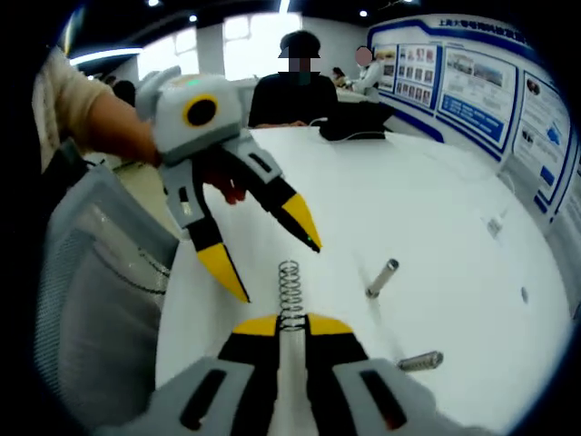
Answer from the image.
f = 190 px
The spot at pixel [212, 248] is 8.6 cm above the table.
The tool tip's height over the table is 5.4 cm.
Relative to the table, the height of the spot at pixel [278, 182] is 9.9 cm.
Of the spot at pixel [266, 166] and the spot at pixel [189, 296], the spot at pixel [189, 296] is lower.
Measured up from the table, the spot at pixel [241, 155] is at 11.9 cm.
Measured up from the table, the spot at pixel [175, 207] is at 10.6 cm.
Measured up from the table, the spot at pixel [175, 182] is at 11.7 cm.
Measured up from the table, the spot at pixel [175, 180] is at 11.8 cm.
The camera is 18.7 cm above the table.
